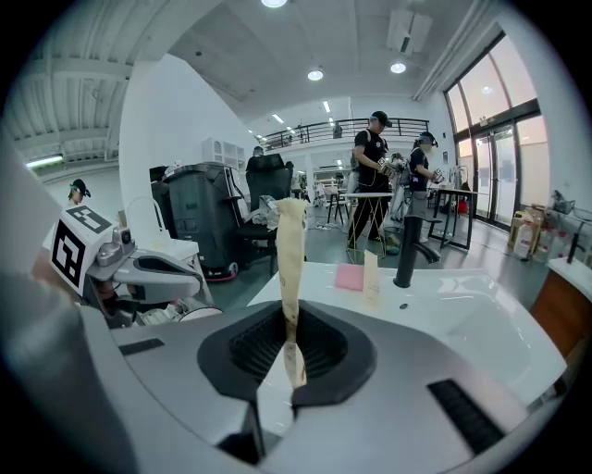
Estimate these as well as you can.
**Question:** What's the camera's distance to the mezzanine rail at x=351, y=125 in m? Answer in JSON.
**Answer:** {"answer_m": 4.53}

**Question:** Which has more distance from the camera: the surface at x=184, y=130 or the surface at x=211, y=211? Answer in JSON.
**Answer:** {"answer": "surface at x=184, y=130"}

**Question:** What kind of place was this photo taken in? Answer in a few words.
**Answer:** A large indoor workshop

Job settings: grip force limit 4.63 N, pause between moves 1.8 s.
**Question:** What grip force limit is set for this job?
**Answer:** The grip force limit is set to 4.63 N.

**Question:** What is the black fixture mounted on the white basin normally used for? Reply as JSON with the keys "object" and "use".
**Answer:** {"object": "faucet", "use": "supplying running water to the basin"}

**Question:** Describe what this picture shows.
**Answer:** A fisheye view past a gripper holding a pale, floppy strip near a white sink with a black tap, with people in dark clothes and caps standing at tables in a bright workshop behind.

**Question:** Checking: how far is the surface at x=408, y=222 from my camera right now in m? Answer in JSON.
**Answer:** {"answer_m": 0.26}

